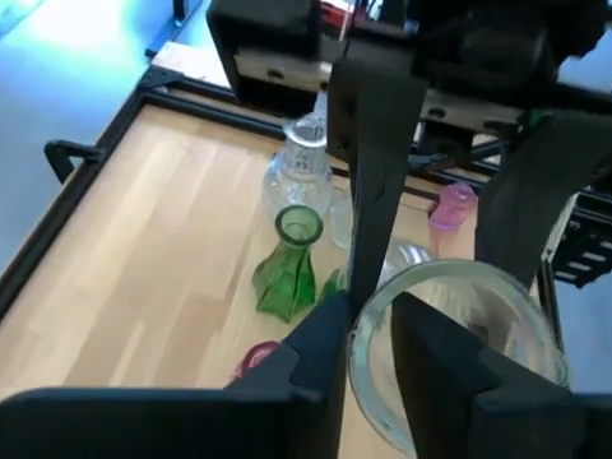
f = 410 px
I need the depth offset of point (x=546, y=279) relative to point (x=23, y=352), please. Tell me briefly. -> How much farther point (x=546, y=279) is than point (x=23, y=352) from the camera: 14.7 centimetres.
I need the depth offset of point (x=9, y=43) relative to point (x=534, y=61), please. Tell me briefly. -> How much farther point (x=9, y=43) is than point (x=534, y=61) from the camera: 184.5 centimetres.
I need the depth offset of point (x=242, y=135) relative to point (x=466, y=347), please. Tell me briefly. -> How much farther point (x=242, y=135) is than point (x=466, y=347) from the camera: 65.9 centimetres.
